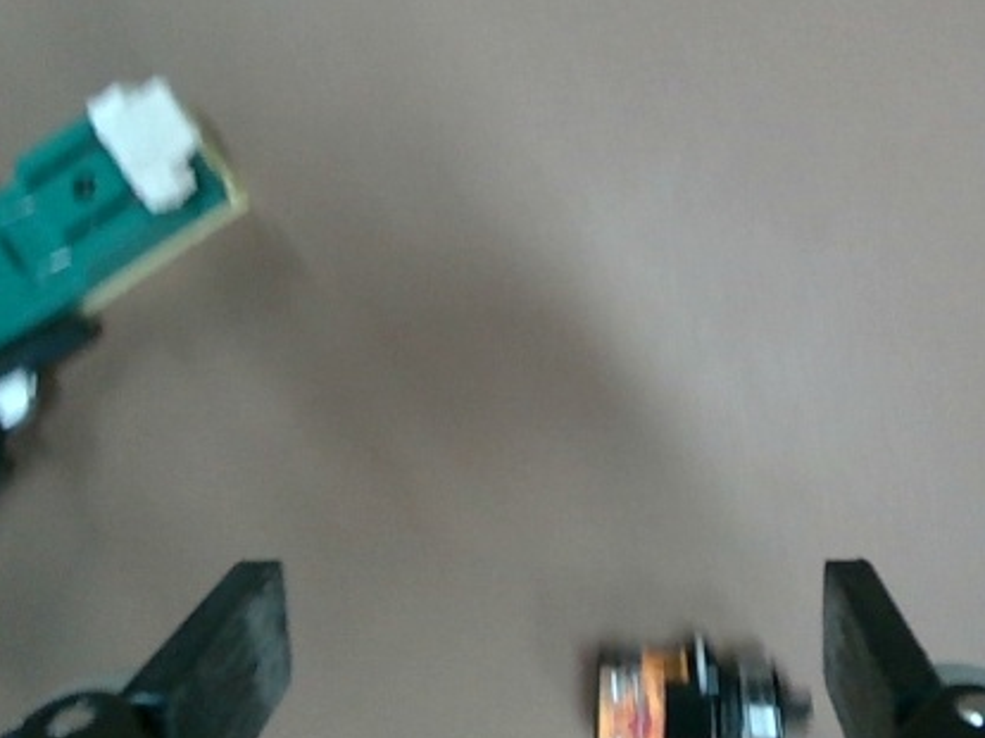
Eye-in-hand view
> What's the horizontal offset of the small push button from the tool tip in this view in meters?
right 0.037
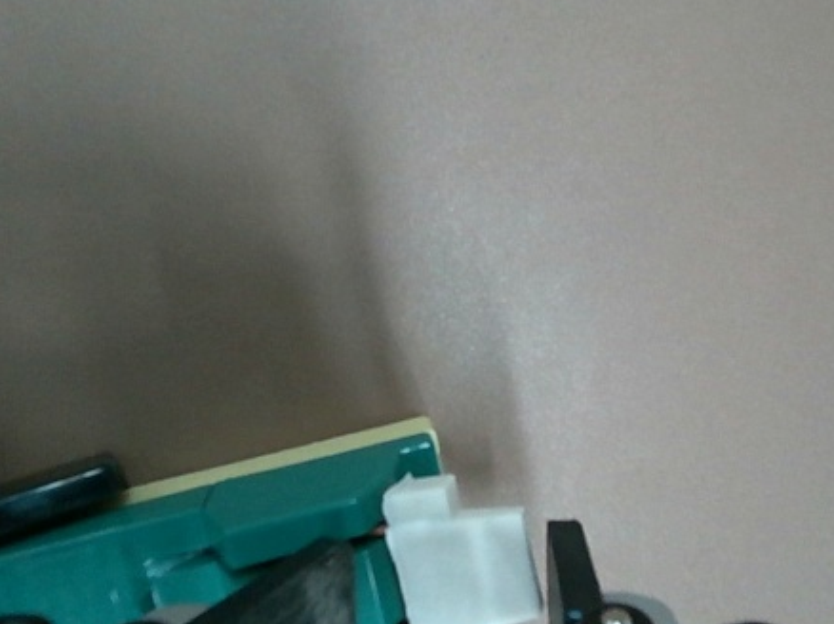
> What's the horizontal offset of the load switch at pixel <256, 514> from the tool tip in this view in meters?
left 0.036
